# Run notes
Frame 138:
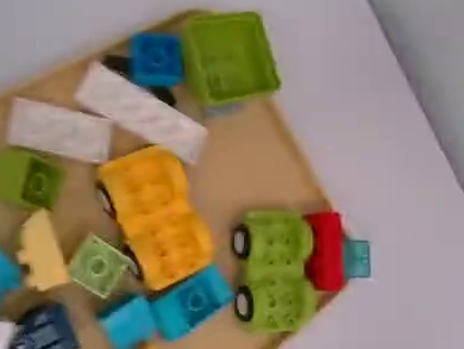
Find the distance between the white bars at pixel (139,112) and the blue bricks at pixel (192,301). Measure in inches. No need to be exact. 6 inches.
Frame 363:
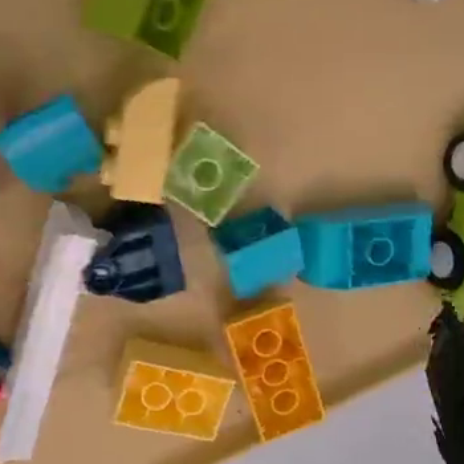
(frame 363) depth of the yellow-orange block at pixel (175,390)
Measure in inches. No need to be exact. 9 inches.
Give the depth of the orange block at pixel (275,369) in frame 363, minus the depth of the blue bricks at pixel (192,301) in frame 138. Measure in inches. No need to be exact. -4 inches.
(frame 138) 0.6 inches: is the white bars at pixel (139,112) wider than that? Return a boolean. True
